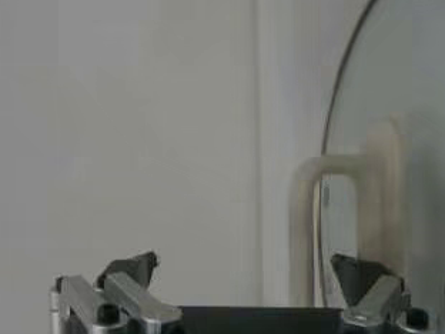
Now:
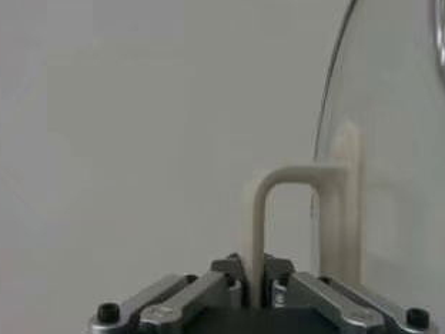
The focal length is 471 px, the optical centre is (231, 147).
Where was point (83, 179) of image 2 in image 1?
out of view
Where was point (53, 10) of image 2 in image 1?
out of view
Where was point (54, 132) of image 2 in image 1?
out of view
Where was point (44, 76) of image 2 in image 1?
out of view
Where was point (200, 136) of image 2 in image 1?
out of view
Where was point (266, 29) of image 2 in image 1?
out of view
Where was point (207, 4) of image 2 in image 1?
out of view
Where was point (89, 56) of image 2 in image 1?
out of view
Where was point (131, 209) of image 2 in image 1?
out of view
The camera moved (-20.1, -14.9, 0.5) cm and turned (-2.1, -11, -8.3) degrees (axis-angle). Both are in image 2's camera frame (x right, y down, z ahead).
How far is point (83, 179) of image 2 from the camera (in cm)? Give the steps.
Match in image 1: out of view, so can't triangulate
Estimated depth ≈ 56.7 cm
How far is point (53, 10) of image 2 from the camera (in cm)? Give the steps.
Match in image 1: out of view, so can't triangulate
Estimated depth ≈ 56.6 cm
